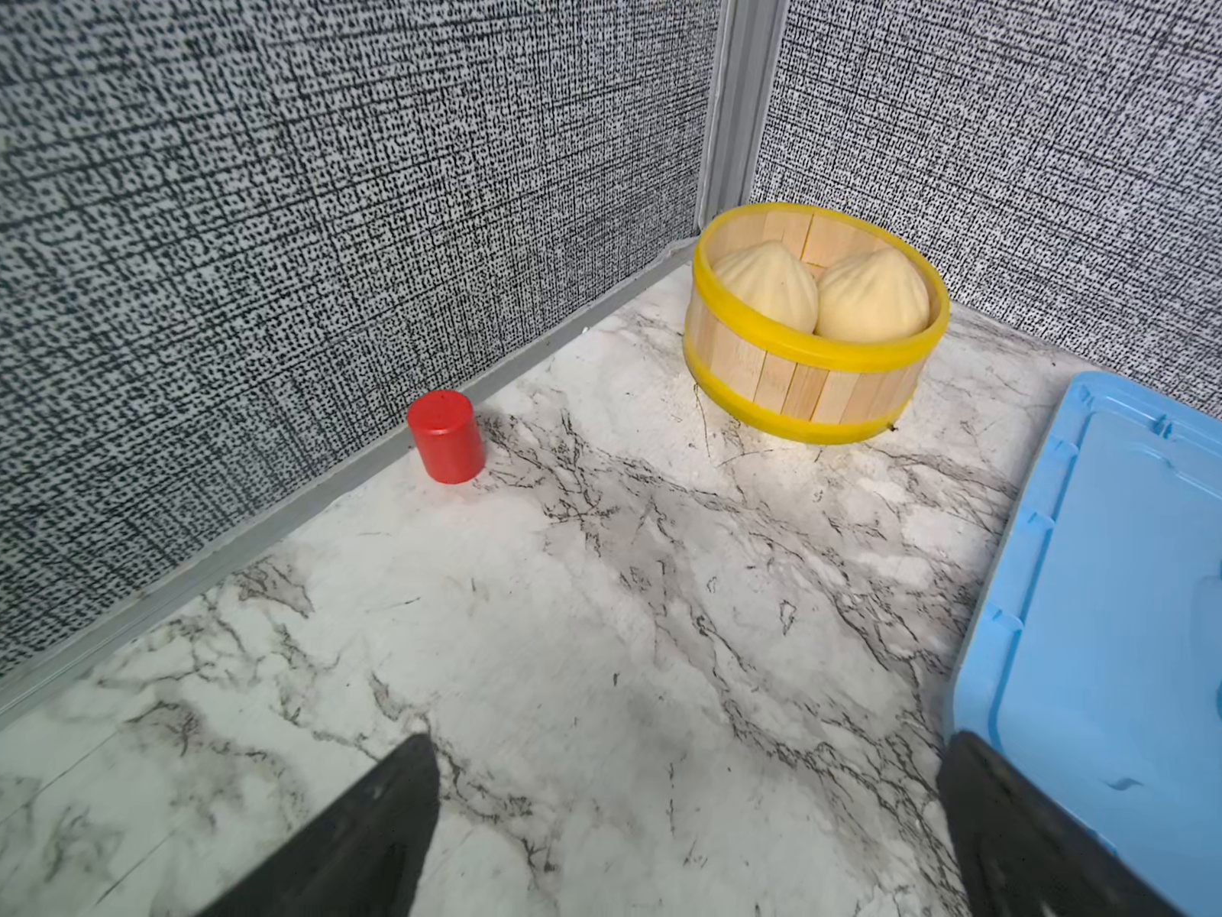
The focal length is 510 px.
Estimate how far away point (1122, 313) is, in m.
0.43
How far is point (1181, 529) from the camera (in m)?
0.30
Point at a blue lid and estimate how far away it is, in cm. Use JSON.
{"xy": [1177, 670], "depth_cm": 24.6}
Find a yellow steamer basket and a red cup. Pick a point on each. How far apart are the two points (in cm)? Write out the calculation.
Yellow steamer basket: pixel (805, 387), depth: about 29.0 cm
Red cup: pixel (438, 418), depth: about 24.4 cm
Difference across the image: about 18.7 cm
Depth difference = 29.0 - 24.4 = 4.6 cm
Total distance = sqrt(difference across the image^2 + depth difference^2) = sqrt(18.7^2 + 4.6^2) = 19.3 cm
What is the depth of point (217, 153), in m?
0.21
